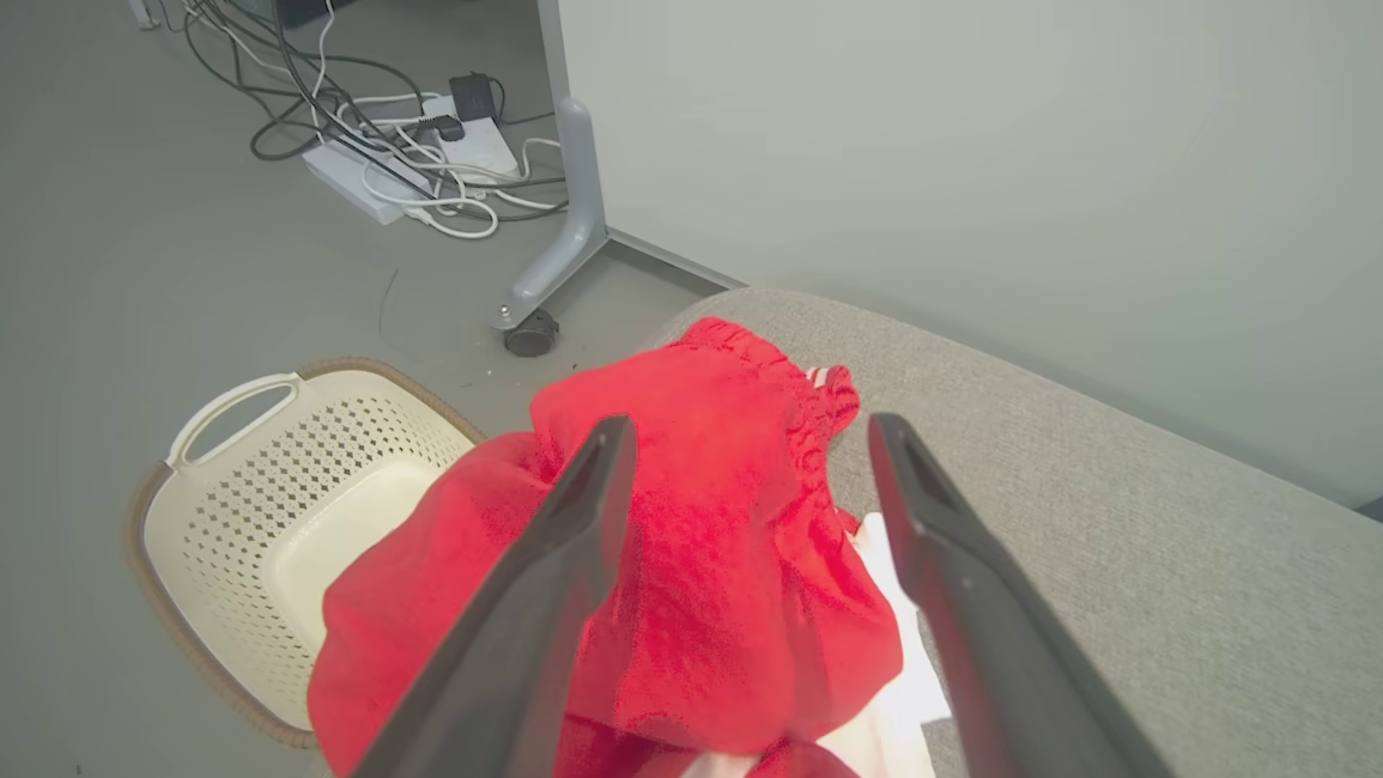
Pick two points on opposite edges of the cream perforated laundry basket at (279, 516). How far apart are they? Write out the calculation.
Physical size: about 26.7 cm
Opposite edges: (197, 668), (365, 359)
Size in the image = sqrt((365 - 197)^2 + (668 - 359)^2) = 352 px
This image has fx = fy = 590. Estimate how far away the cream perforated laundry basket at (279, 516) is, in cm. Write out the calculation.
Distance = focal length * physical size / size in the image = 590 * 26.7 / 352 = 44.8 cm
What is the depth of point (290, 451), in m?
0.542
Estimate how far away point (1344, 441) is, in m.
0.524
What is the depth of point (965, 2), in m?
0.407
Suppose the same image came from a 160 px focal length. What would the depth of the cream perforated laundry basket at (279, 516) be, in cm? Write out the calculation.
Distance = focal length * physical size / size in the image = 160 * 26.7 / 352 = 12.1 cm
